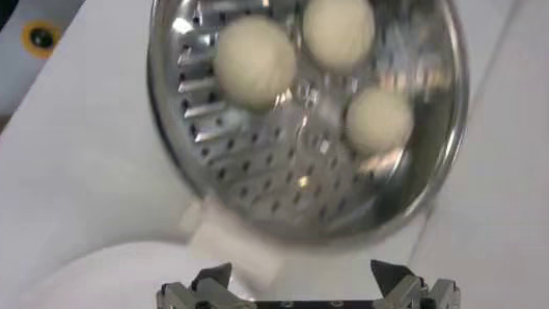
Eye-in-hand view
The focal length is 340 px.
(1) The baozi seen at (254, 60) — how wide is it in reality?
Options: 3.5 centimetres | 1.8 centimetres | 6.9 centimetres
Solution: 6.9 centimetres
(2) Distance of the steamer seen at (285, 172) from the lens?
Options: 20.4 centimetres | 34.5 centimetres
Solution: 34.5 centimetres
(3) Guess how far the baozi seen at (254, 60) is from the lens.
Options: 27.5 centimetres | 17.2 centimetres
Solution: 27.5 centimetres
